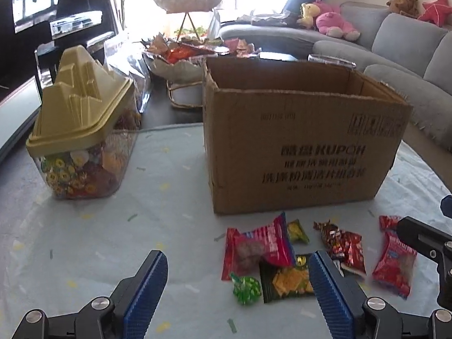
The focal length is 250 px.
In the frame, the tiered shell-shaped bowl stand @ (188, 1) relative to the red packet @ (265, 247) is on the left.
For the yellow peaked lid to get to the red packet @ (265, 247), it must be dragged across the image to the right.
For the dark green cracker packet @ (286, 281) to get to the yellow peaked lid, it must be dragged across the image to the left.
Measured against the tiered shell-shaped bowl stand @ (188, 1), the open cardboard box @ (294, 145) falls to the right in the image.
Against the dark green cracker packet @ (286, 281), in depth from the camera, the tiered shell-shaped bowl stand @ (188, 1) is farther.
